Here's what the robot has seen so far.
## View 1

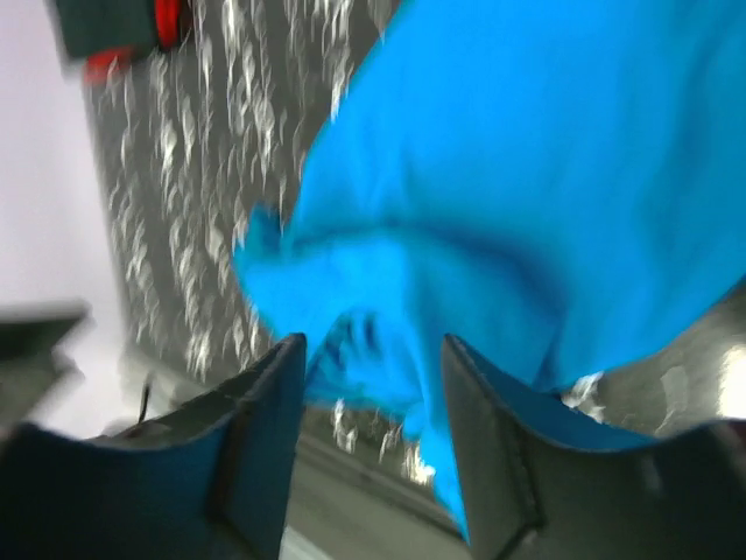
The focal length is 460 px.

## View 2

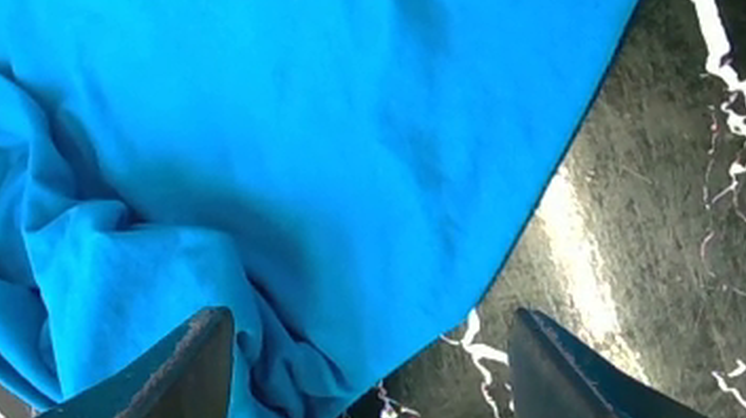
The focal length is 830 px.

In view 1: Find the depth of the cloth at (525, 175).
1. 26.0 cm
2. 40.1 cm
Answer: 1
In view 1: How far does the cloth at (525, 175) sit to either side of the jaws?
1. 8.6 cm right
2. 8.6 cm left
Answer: 1
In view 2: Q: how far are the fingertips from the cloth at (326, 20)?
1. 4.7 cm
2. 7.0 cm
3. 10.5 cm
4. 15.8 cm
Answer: 4
